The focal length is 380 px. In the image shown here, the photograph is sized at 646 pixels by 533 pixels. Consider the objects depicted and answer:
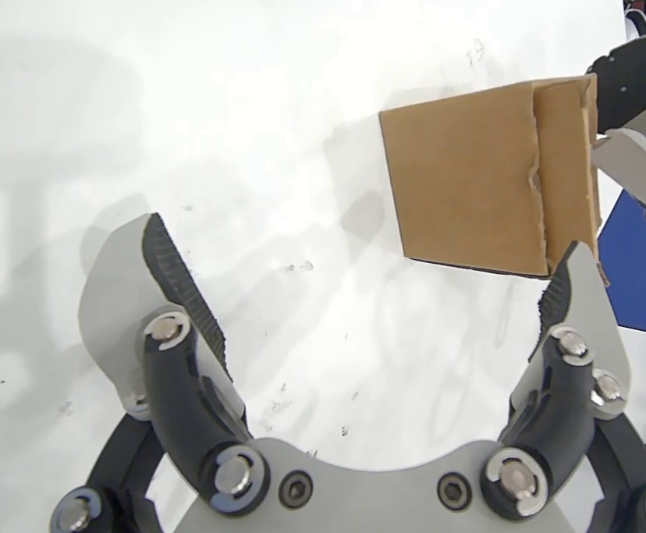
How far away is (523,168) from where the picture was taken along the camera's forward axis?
13.9cm

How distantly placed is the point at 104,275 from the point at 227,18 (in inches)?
4.06

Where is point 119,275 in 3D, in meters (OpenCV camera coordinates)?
(-0.046, 0.002, 0.090)

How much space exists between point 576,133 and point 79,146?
16.8 cm

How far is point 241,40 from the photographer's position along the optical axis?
13.8 cm

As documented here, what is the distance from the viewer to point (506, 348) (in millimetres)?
308

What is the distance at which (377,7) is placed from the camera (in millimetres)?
173

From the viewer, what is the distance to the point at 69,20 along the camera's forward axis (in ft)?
0.35

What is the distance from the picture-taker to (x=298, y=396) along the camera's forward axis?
7.09 inches

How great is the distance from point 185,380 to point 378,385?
0.509ft

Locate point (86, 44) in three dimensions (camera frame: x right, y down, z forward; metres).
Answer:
(-0.071, -0.066, 0.111)

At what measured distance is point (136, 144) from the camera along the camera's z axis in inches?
4.89

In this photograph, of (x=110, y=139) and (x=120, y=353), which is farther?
(x=110, y=139)

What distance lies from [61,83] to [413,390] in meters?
0.22

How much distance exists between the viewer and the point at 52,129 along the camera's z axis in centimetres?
11.1

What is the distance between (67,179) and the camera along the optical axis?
4.55 inches

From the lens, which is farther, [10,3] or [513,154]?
[513,154]

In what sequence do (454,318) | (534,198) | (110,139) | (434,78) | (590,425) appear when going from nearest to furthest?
(590,425)
(110,139)
(534,198)
(434,78)
(454,318)

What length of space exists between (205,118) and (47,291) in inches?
2.89

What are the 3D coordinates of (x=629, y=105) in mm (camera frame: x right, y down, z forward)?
(170, -89, 177)

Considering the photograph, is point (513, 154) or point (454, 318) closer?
point (513, 154)

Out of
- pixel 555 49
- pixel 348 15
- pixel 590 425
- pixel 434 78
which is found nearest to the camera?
pixel 590 425

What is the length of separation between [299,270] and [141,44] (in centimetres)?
10.1
